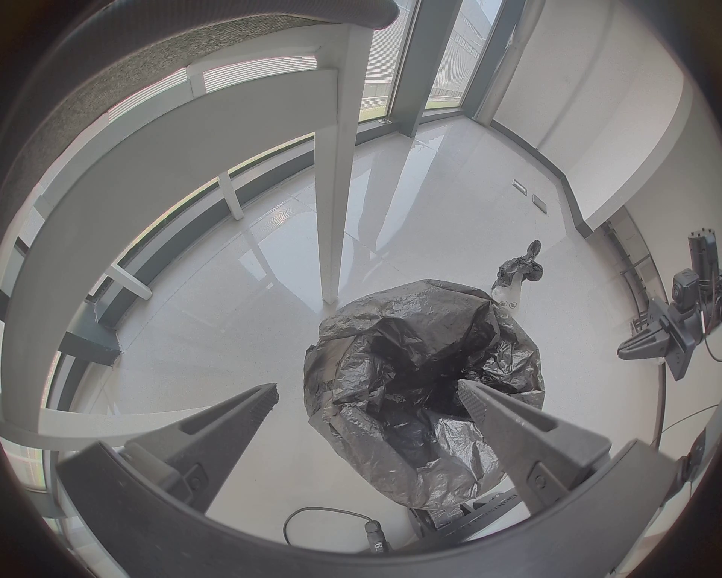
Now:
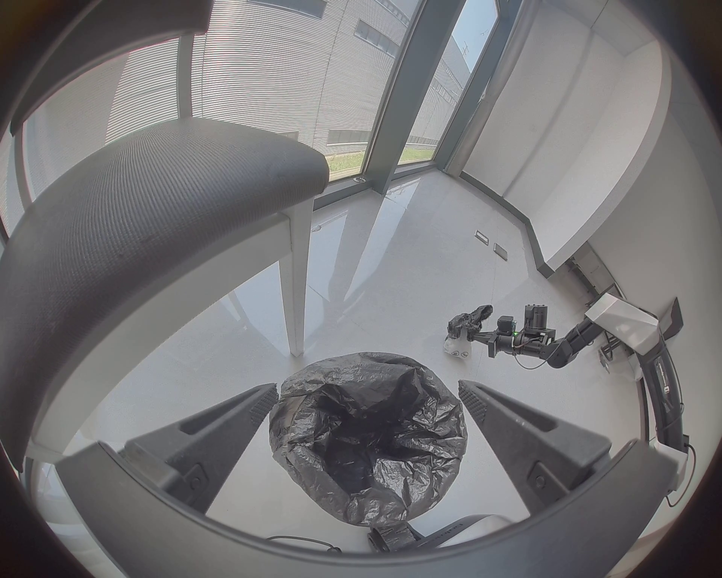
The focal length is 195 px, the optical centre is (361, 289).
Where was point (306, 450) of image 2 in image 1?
[359, 413]
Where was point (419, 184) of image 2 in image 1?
[449, 129]
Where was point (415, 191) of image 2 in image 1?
[445, 136]
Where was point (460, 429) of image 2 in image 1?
[538, 381]
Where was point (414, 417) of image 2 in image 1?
[485, 366]
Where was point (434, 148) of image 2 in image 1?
[459, 98]
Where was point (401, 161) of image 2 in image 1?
[427, 106]
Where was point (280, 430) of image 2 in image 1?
[319, 386]
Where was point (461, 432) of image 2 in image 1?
[540, 384]
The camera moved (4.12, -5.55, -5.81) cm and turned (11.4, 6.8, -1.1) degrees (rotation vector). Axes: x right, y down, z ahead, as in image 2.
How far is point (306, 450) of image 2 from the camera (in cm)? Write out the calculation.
Same point in image 1: (359, 413)
Lens distortion: too large to triangulate
Depth: about 17.3 cm
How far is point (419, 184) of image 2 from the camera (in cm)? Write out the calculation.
Same point in image 1: (449, 129)
Lens distortion: too large to triangulate
Depth: about 146.3 cm
